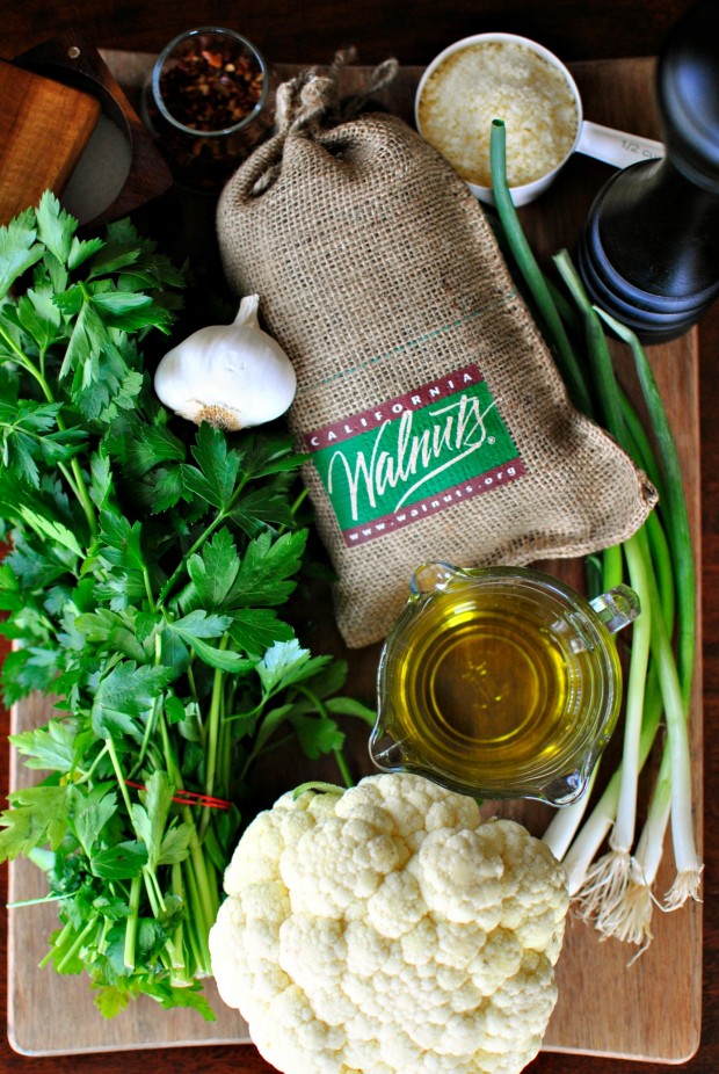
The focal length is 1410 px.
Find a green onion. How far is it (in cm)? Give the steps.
Location: (659, 595)
Opposite edges: (496, 120), (647, 937)
Size in pixels = sqrt((647 - 496)**2 + (937 - 120)**2) = 831 px
True size ~ 35.4 cm
Distance from the camera = focal length * true size / size in pixels = 1410 * 35.4 / 831 = 60.1 cm
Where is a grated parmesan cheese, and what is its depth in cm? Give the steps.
Location: (499, 99)
Opposite edges: (422, 92), (575, 131)
Size in pixels = sqrt((575 - 422)**2 + (131 - 92)**2) = 158 px
True size ~ 6.8 cm
Distance from the camera = focal length * true size / size in pixels = 1410 * 6.8 / 158 = 60.7 cm
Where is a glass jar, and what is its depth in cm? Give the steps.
Location: (209, 104)
Opposite edges: (197, 190), (218, 27)
Size in pixels = sqrt((218 - 197)**2 + (190 - 27)**2) = 164 px
True size ~ 7.1 cm
Distance from the camera = focal length * true size / size in pixels = 1410 * 7.1 / 164 = 61.0 cm
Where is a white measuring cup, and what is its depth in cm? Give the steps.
Location: (583, 137)
Opposite edges: (430, 63), (655, 158)
Size in pixels = sqrt((655 - 430)**2 + (158 - 63)**2) = 244 px
True size ~ 10.4 cm
Distance from the camera = focal length * true size / size in pixels = 1410 * 10.4 / 244 = 60.1 cm
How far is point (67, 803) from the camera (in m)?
0.544
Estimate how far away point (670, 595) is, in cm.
61.0
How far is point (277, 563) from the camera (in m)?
0.539
